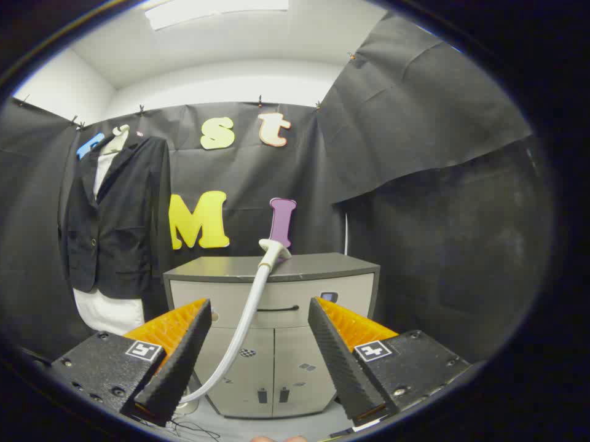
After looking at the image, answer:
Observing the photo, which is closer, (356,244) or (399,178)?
(399,178)

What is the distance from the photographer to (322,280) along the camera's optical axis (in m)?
0.439

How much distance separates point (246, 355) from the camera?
390mm

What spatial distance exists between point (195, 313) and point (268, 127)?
1147mm

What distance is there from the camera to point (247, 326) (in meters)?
0.325

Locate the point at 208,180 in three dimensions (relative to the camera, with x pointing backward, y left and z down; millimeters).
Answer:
(-911, 432, -241)

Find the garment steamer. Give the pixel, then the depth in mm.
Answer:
(273, 248), 535 mm

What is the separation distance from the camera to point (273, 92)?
107.1 centimetres

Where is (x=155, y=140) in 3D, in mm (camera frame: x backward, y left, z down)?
(-511, 477, -338)

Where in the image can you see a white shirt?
(107, 310)

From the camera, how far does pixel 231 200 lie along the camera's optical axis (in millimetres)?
946

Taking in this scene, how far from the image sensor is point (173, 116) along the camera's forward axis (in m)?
0.901

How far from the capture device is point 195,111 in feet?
3.085

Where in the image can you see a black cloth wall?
(418, 153)

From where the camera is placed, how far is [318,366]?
0.419 meters

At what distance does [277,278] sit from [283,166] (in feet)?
2.564

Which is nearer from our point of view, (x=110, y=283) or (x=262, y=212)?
(x=110, y=283)

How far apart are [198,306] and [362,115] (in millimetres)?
853

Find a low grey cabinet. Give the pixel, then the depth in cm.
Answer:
(289,350), 41.2 cm

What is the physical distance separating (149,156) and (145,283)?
1.532 ft

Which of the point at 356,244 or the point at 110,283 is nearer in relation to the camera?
the point at 110,283
